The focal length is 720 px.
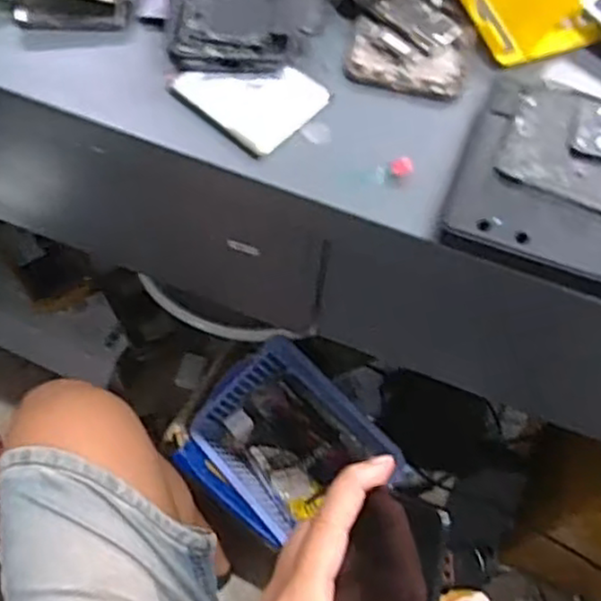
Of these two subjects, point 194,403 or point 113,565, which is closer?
point 113,565

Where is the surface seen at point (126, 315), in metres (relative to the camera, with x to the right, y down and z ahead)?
(-0.261, 0.024, 1.063)

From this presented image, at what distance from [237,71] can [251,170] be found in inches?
2.54

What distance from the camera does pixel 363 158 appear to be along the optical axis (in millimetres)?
405

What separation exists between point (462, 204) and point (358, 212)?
5.4 centimetres

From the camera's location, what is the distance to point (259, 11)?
430 mm

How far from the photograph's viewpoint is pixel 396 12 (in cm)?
45.0

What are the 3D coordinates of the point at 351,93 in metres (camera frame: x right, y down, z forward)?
(0.028, -0.117, 0.428)

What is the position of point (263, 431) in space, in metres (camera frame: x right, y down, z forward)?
(-0.047, 0.162, 0.863)

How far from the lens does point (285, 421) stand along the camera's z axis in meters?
0.858

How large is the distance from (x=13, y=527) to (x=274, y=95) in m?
0.349

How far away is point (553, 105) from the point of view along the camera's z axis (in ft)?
1.339

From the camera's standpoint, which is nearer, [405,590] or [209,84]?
[405,590]

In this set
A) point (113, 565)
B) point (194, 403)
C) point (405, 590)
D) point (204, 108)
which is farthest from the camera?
point (194, 403)

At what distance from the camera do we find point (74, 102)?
1.384 feet

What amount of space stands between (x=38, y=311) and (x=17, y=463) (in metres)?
0.584

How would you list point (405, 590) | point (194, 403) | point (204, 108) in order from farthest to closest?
1. point (194, 403)
2. point (204, 108)
3. point (405, 590)

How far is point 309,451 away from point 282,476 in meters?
0.044

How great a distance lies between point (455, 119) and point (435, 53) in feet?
0.188

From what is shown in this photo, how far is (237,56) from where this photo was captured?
0.423m

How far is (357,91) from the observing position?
429 millimetres

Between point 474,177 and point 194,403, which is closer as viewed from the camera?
point 474,177

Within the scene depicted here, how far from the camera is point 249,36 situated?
0.424 meters
